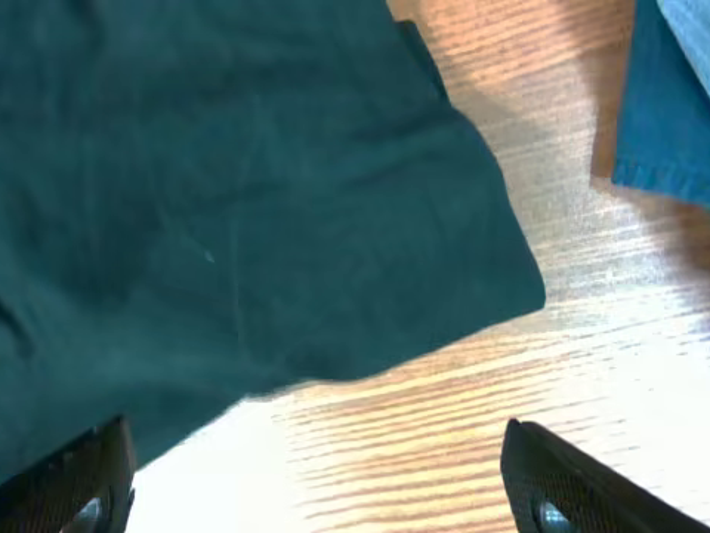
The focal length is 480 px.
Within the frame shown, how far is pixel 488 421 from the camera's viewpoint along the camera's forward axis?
0.233 meters

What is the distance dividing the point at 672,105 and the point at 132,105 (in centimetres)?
22.6

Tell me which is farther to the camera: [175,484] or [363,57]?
[175,484]

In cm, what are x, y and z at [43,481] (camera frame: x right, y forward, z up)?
(-4.3, 6.3, -2.9)

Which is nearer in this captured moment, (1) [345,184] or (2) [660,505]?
(2) [660,505]

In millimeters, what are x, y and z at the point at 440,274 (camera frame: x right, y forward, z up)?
(38, 217, -4)

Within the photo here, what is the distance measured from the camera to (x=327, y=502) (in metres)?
0.244

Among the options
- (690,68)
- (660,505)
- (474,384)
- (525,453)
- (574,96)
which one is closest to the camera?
(660,505)

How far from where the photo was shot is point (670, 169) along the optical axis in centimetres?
19.4

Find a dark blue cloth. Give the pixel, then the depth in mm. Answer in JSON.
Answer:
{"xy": [666, 135], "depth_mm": 192}

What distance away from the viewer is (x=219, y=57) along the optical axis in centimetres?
20.8

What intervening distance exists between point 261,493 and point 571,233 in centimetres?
19.7

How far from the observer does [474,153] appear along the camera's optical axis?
20.9 centimetres

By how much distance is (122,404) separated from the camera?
23.8 centimetres

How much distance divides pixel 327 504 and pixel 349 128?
7.30 inches

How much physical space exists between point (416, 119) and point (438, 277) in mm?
70

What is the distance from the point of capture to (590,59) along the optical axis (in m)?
0.204

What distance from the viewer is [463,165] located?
0.689 ft
